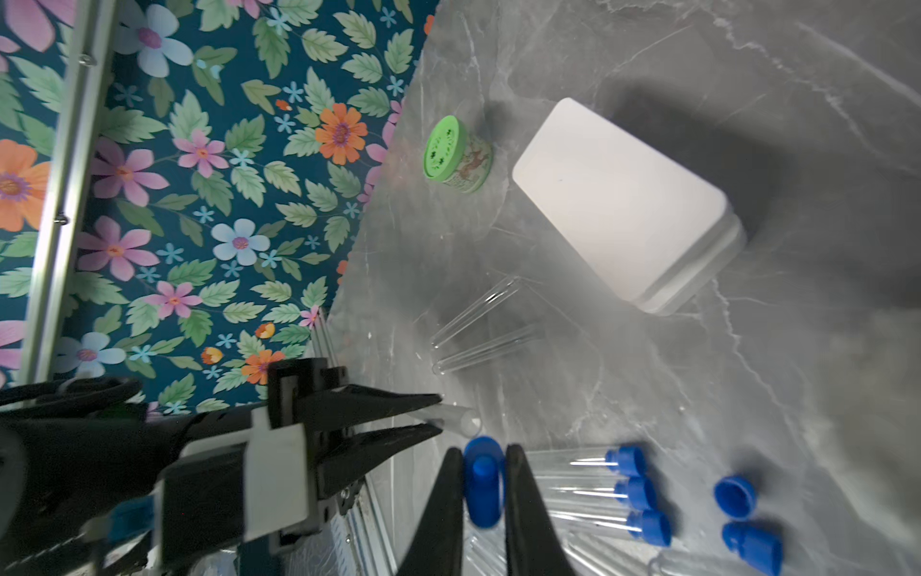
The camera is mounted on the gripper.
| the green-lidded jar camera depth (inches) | 13.2 |
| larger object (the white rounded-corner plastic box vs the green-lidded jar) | white rounded-corner plastic box |
